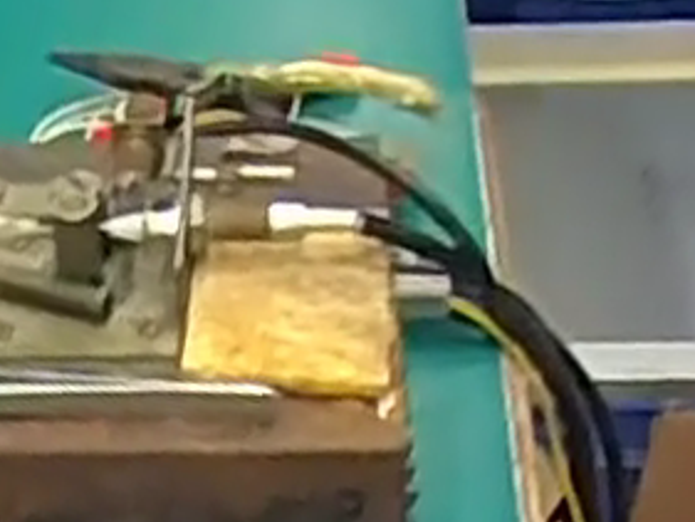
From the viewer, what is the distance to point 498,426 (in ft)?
1.42

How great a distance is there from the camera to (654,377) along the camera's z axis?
100.4 centimetres

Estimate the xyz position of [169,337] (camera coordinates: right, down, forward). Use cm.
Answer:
(-3.7, 1.6, 33.9)

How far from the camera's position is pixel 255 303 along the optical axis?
346mm

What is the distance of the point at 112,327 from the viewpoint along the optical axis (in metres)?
0.34

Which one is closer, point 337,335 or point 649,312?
point 337,335

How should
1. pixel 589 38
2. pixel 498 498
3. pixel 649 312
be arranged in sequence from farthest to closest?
pixel 589 38, pixel 649 312, pixel 498 498

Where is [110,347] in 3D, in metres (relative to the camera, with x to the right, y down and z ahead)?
(-0.049, 0.018, 0.339)

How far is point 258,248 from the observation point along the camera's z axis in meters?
0.35

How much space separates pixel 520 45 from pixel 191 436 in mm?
1035

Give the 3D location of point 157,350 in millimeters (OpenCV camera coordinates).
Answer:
(-39, 18, 339)

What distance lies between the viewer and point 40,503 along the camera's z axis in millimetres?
325

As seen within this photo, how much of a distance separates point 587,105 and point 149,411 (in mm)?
1027

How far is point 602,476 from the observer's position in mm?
481

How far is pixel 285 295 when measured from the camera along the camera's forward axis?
34.8 centimetres

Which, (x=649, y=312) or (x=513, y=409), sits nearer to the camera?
(x=513, y=409)

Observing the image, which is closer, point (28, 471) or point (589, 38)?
point (28, 471)

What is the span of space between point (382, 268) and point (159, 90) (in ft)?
0.65

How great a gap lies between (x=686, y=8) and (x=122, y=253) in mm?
1075

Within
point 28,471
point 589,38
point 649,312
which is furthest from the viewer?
point 589,38

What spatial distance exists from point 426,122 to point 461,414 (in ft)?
0.39

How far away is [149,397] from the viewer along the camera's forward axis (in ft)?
1.06

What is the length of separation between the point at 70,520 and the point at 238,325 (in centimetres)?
5.2
